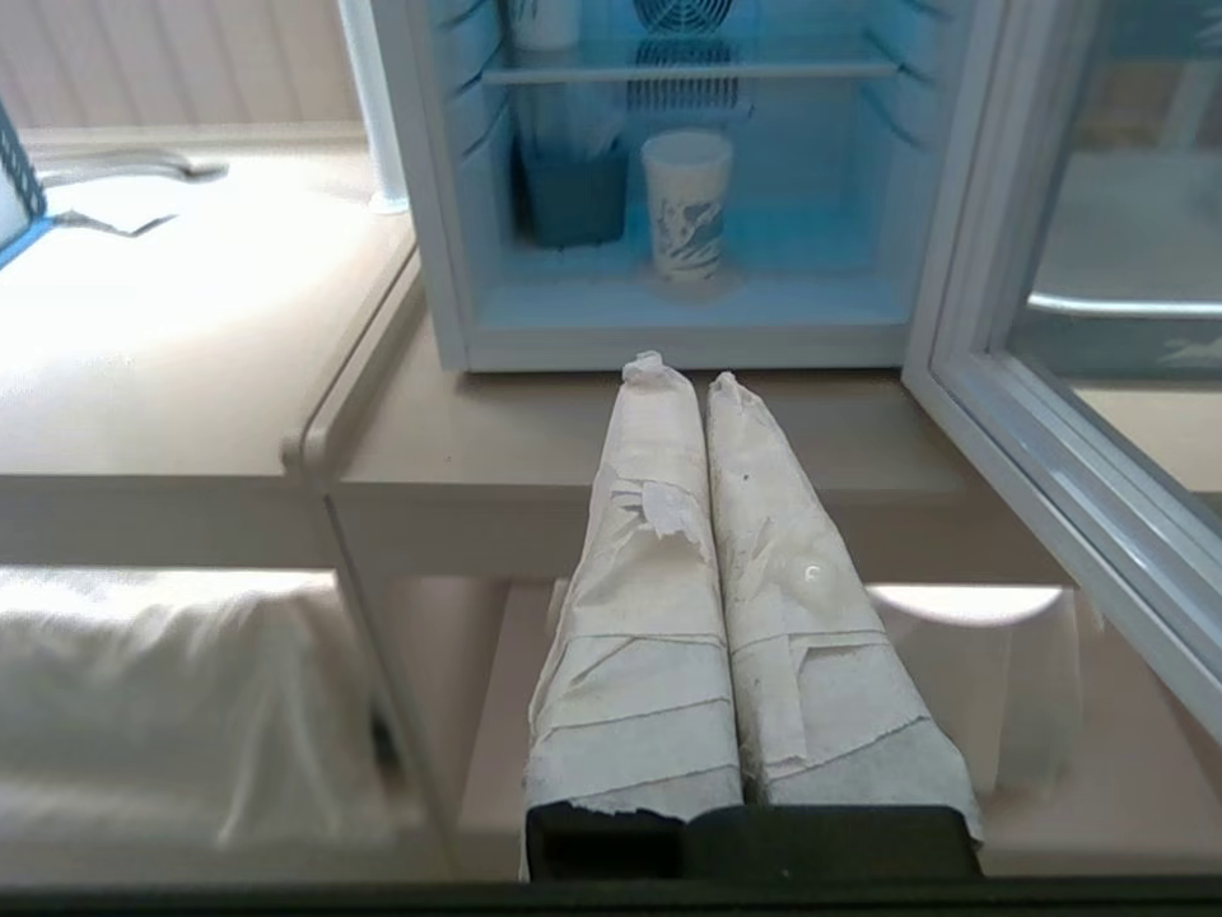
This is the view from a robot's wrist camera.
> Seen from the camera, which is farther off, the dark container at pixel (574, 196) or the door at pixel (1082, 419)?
dark container
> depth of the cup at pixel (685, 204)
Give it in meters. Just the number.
0.605
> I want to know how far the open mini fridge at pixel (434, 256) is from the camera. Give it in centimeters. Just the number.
57.2
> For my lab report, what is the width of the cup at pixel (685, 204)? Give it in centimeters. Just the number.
5.5
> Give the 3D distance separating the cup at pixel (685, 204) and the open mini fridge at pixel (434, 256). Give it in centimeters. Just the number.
18.4
